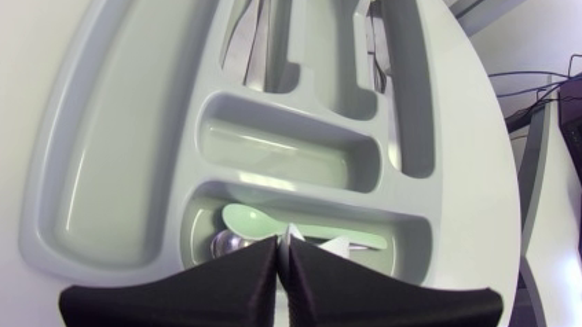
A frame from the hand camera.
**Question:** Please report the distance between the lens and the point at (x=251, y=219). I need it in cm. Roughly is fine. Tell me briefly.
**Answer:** The range from the camera to the point at (x=251, y=219) is 19 cm.

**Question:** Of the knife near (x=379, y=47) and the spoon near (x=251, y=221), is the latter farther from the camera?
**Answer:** no

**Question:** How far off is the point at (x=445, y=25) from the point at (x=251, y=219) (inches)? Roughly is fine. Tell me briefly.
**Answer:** The real-world distance between the point at (x=251, y=219) and the point at (x=445, y=25) is approximately 17 in.

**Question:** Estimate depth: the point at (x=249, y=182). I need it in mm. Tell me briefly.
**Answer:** The point at (x=249, y=182) appears at a camera distance of 173 mm.

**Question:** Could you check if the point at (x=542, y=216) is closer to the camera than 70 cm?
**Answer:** yes

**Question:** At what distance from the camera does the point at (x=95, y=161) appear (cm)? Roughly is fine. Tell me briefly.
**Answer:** The camera sees the point at (x=95, y=161) at a depth of 17 cm.

